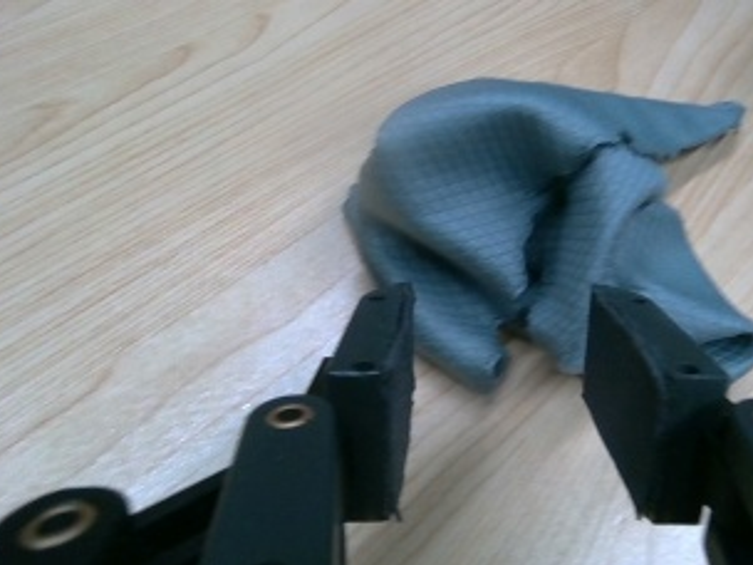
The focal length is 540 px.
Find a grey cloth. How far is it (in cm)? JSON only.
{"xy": [509, 211], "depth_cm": 14.8}
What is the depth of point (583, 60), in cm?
22.4
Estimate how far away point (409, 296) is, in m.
0.103
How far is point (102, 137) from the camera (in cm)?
17.0
